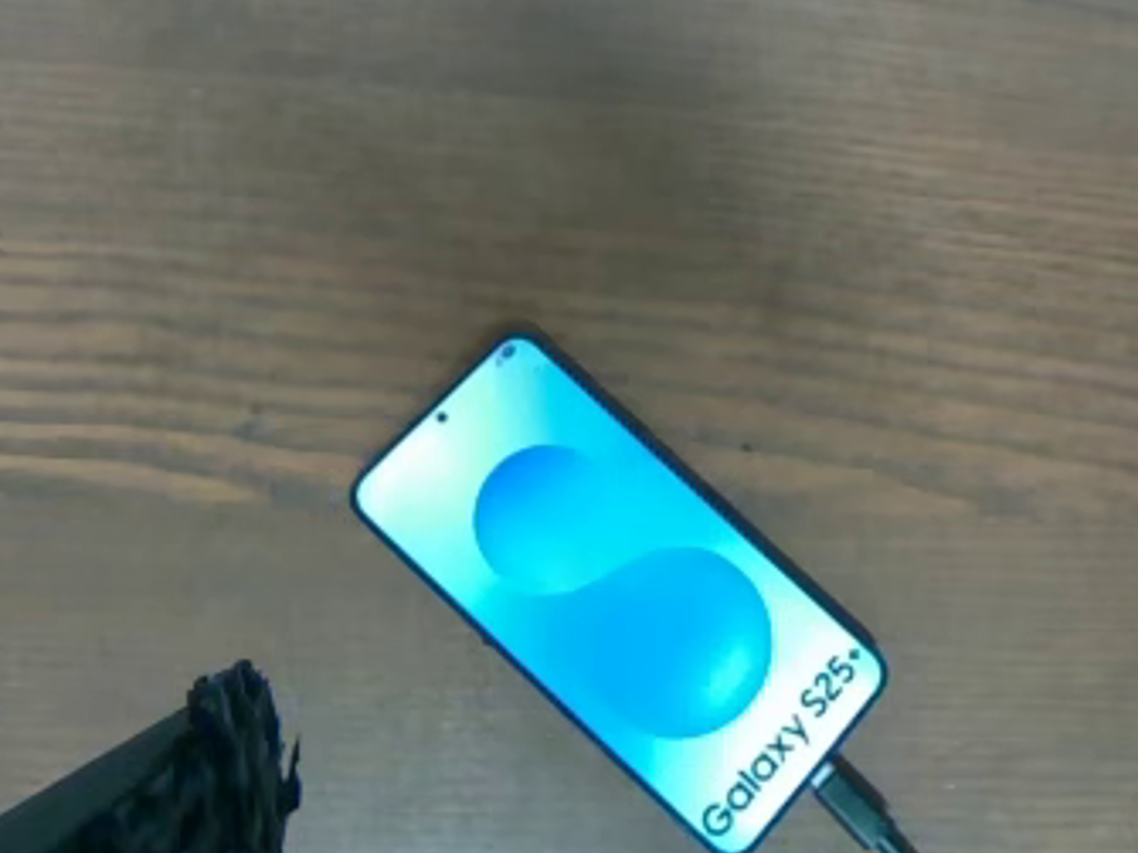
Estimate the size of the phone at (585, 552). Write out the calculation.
Physical size ~ 15.5 cm
Endpoints: (431, 409), (817, 767)
Apparent size = sqrt((817 - 431)**2 + (767 - 409)**2) = 526 px
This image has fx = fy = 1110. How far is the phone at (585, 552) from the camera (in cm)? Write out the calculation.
Distance from the camera = focal length * physical size / apparent size = 1110 * 15.5 / 526 = 32.7 cm
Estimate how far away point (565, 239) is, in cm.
36.4
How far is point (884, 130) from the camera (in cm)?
39.2
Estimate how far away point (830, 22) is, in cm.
40.2
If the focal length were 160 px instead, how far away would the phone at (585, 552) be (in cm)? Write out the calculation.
Distance from the camera = focal length * physical size / apparent size = 160 * 15.5 / 526 = 4.7 cm
